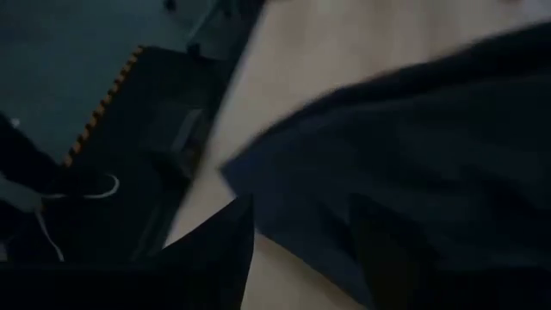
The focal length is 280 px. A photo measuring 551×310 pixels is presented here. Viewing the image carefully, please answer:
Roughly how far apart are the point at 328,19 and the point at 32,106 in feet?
4.517

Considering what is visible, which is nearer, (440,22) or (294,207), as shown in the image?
(294,207)

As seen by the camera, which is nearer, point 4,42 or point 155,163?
point 155,163

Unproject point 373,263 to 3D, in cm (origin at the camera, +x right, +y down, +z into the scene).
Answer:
(2.9, 3.3, 8.5)

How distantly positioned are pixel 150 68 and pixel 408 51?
1285mm

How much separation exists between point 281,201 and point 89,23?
5.651ft

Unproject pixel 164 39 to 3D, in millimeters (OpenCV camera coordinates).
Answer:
(-579, -607, 1432)

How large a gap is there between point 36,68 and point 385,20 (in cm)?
155.3

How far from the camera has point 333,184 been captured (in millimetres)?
217

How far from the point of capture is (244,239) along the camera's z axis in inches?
3.33

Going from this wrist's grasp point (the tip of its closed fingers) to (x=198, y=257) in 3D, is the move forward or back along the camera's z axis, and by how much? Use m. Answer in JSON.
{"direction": "back", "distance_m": 0.050}

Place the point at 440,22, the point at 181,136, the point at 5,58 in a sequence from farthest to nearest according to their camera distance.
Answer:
the point at 5,58, the point at 440,22, the point at 181,136

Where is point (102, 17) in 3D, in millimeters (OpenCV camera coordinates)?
(-922, -736, 1461)

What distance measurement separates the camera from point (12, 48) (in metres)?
1.302

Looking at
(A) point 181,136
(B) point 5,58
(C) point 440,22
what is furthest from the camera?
(B) point 5,58

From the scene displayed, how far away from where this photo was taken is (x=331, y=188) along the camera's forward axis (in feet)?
0.708

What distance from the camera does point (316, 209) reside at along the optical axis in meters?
0.207

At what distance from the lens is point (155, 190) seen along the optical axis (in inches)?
8.42

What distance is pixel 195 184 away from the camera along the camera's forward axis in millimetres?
224

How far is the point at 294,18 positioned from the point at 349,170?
0.685 ft

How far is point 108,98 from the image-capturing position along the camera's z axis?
1.219m

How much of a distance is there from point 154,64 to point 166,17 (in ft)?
1.181

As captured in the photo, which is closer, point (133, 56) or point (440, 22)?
point (440, 22)

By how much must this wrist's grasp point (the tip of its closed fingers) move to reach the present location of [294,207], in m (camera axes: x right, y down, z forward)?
(0.003, 0.020, 0.099)

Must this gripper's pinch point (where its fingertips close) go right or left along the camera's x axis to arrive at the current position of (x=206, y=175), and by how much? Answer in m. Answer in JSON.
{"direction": "left", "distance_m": 0.068}

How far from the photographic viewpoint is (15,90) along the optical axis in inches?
47.09

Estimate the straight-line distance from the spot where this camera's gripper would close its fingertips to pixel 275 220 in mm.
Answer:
99
